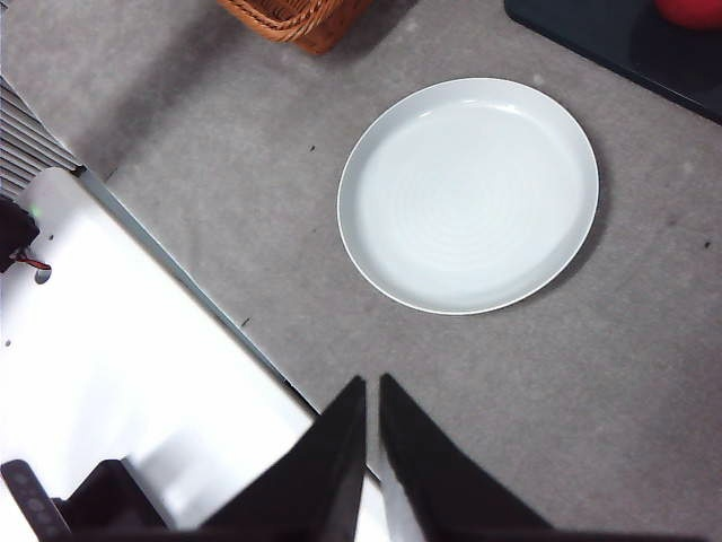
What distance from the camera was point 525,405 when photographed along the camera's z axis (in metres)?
0.328

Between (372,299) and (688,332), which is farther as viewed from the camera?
(372,299)

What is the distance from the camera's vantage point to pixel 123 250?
463 millimetres

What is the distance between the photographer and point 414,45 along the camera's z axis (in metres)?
0.436

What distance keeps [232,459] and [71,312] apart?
0.212m

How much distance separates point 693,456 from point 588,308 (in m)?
0.101

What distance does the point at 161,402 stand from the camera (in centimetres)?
40.4

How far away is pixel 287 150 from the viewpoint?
1.456ft

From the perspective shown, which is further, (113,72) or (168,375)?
(113,72)

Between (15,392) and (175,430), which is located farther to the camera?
(15,392)

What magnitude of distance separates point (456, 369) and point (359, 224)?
133mm

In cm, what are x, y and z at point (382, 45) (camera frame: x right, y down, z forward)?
(1.1, -19.6, 44.6)

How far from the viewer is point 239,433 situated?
378 mm

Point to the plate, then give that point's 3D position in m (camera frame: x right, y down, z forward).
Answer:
(384, 148), at (0.011, -0.097, 0.409)

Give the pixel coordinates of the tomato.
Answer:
[690,10]

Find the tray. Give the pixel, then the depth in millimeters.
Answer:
(587, 34), 386 millimeters

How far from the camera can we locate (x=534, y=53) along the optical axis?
0.401m

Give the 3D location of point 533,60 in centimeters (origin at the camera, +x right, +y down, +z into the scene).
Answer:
(12.7, -16.3, 39.9)

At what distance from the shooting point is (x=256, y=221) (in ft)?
1.415

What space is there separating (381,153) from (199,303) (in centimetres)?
19.5
